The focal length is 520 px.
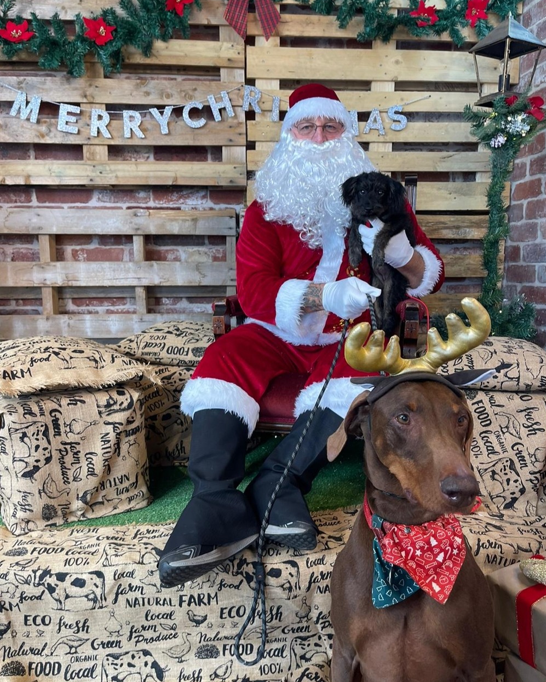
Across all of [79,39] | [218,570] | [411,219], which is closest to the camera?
[218,570]

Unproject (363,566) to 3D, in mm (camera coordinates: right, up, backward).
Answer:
(176, -440, -1009)

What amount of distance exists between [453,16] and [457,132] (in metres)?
0.59

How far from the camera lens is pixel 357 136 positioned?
2.90 meters

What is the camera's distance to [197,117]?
2.84 meters

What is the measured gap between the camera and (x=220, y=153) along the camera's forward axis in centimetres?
294

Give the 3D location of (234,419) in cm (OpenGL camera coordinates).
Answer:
(-12, -24, -157)

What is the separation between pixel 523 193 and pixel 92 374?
2.41 m

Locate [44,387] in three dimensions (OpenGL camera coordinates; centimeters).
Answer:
(-76, -15, -171)

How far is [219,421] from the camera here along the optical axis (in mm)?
1551

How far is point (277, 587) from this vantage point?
1384mm

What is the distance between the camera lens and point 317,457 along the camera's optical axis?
1.57m

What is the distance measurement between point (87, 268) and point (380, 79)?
194 cm

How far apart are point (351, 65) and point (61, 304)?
6.92ft

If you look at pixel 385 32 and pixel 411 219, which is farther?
pixel 385 32

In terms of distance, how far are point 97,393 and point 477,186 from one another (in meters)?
2.38

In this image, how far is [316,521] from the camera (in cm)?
159

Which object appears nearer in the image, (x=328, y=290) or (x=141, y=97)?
(x=328, y=290)

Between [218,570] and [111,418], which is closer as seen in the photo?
[218,570]

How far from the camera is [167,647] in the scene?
1375 mm

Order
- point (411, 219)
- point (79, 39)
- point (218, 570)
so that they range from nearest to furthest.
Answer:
point (218, 570)
point (411, 219)
point (79, 39)

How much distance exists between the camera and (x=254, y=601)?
4.38 feet

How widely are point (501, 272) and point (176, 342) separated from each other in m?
1.92
